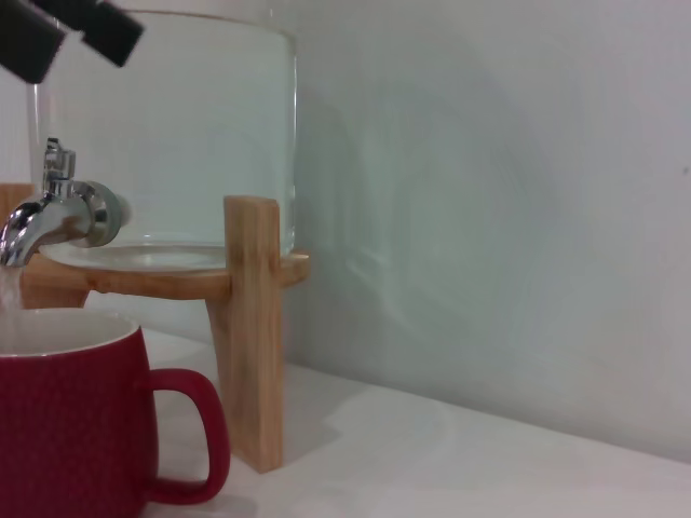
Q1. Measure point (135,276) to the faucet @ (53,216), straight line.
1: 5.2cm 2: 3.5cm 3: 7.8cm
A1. 1

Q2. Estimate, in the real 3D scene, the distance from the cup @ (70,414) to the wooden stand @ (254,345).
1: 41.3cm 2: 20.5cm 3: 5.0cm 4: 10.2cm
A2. 4

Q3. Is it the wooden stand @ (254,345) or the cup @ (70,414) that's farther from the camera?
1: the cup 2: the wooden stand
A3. 2

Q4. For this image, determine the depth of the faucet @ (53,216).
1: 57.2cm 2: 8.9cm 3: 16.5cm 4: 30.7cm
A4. 4

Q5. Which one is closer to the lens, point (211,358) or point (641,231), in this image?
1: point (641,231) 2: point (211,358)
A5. 1

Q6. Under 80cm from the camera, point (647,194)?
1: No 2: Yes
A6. 2

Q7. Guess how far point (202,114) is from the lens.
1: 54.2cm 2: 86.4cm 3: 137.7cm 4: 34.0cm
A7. 4

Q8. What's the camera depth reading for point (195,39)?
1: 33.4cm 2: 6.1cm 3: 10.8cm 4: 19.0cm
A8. 1

